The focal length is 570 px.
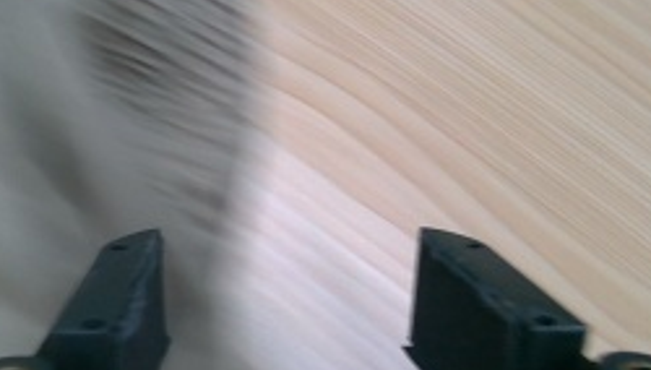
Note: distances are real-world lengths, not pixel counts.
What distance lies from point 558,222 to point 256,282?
0.10 meters

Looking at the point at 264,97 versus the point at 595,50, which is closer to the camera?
the point at 264,97

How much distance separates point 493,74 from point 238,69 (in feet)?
0.31

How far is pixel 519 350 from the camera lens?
0.07m

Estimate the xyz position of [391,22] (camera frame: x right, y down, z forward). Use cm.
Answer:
(2.3, -5.8, 21.3)

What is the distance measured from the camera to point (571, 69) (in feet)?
0.75

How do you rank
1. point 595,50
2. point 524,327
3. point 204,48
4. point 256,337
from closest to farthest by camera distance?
point 524,327 < point 256,337 < point 204,48 < point 595,50

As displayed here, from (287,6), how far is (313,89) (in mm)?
37

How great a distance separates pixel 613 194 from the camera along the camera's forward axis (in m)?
0.20

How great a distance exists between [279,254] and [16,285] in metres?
0.07

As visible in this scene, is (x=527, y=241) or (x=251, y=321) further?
(x=527, y=241)

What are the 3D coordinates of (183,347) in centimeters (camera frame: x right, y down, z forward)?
(-2.9, 3.3, 11.0)

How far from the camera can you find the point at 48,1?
16.1 centimetres

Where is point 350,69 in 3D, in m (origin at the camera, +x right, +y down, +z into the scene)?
(0.007, -0.038, 0.194)

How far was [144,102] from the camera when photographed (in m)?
0.15

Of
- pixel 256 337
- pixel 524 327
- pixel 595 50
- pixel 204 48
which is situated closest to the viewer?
pixel 524 327

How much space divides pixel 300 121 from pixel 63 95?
2.73 inches

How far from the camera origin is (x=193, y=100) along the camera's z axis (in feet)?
0.53

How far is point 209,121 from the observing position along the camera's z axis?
6.26 inches

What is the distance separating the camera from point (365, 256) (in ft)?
0.52

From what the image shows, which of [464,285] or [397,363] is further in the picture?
[397,363]

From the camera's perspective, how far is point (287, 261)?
5.86 inches

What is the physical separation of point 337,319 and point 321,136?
0.189 feet
